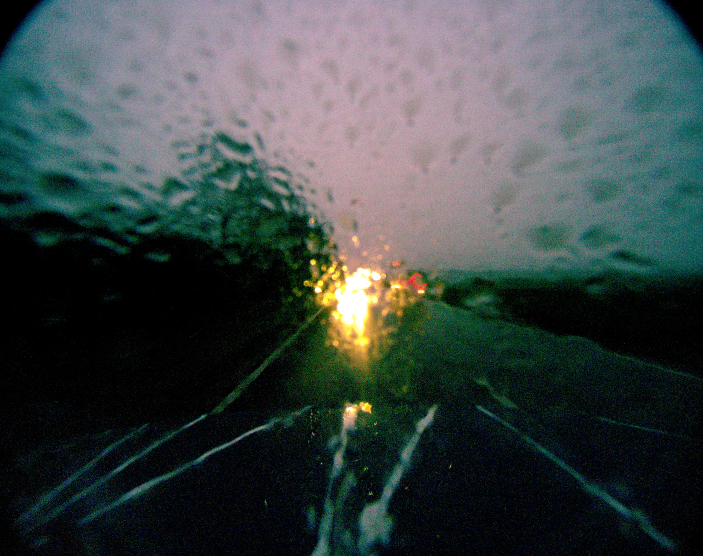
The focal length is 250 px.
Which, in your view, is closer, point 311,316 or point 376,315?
point 376,315

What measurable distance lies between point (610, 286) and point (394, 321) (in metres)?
53.9

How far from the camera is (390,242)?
8.20 ft

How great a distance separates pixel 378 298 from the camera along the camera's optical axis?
1955 cm

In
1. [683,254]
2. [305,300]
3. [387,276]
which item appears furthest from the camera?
[305,300]

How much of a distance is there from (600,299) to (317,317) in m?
28.7

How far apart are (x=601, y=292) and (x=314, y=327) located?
4208cm

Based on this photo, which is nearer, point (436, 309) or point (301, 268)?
point (436, 309)

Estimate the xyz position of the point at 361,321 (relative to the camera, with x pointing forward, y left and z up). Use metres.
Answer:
(9.33, -0.34, -1.55)

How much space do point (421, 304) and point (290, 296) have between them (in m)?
16.9

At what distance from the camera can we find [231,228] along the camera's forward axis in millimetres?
22414

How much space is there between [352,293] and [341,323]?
66.6 feet

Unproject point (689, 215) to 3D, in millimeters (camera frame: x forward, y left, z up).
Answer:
(1545, -2104, 404)

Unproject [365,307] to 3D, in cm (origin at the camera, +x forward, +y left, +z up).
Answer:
(1399, -73, -150)

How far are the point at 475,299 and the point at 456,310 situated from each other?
642 inches

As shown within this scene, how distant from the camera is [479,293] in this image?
35295 millimetres

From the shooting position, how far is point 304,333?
302 inches

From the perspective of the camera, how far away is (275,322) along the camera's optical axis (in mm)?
11029

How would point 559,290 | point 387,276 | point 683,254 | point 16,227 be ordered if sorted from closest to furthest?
point 683,254
point 387,276
point 16,227
point 559,290

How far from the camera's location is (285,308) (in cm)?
1705

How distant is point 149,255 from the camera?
8207 millimetres

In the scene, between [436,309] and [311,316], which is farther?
[436,309]

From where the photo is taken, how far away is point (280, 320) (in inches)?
459
